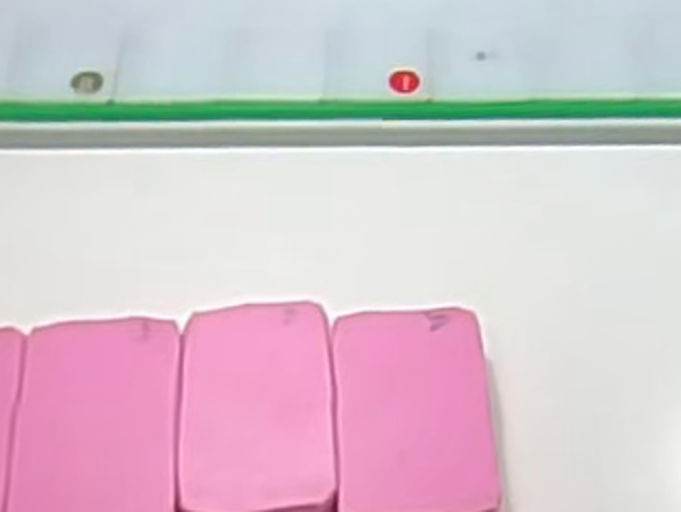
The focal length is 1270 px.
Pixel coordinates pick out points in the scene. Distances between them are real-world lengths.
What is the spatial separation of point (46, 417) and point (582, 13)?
0.252 meters

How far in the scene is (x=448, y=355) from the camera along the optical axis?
0.385 metres

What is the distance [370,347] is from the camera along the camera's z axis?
0.389 m

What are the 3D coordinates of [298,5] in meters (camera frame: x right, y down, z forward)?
(-0.016, -0.096, 0.492)

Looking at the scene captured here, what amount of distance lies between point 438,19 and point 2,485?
0.235m

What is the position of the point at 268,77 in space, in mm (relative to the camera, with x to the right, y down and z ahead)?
(-26, -66, 473)

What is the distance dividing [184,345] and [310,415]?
0.047 metres

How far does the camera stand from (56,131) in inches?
18.36

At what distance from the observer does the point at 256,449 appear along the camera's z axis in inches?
14.62

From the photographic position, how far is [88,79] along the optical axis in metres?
0.475

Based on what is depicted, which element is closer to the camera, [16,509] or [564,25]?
[16,509]

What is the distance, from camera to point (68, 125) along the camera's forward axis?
1.533 feet

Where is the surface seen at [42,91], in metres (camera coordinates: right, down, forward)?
(-0.107, -0.060, 0.474)

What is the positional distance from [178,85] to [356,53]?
0.066 m

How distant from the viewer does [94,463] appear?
371 millimetres

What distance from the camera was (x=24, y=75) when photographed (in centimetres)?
47.7

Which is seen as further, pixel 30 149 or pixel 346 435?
pixel 30 149

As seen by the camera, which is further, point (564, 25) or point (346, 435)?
point (564, 25)

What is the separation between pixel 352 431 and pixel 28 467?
0.299ft

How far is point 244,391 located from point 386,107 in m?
0.133

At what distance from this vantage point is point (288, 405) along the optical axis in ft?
1.244
